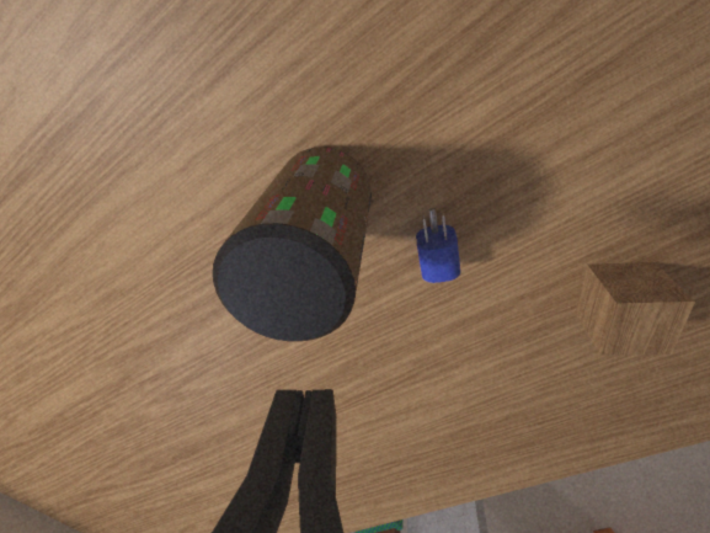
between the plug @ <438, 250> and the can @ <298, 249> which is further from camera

the plug

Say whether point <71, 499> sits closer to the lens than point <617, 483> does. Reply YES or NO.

YES

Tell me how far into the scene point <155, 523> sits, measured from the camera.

59.9 cm

